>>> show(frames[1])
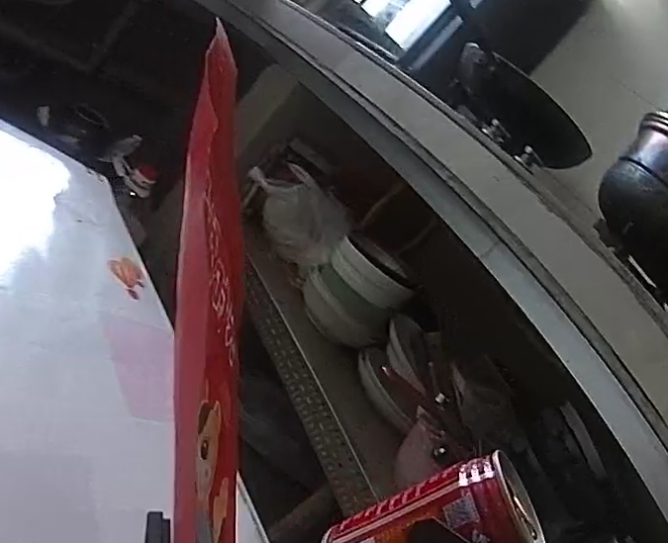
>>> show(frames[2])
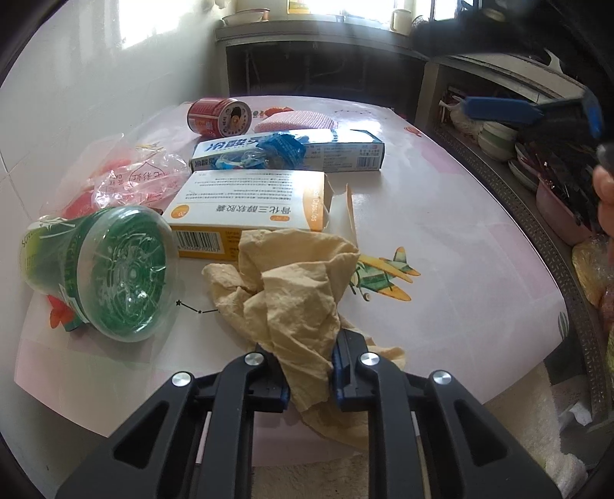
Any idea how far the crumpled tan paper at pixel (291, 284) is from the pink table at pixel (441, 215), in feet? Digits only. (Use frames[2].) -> 0.6
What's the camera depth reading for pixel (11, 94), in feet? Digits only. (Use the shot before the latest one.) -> 4.5
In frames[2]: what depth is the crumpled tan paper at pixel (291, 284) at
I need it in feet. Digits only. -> 0.3
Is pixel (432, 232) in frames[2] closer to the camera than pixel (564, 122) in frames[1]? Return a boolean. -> True
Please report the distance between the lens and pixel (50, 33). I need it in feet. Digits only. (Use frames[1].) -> 4.4
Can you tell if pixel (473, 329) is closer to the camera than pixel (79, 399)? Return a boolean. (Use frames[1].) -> False
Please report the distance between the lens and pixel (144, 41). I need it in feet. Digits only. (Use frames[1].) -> 4.7
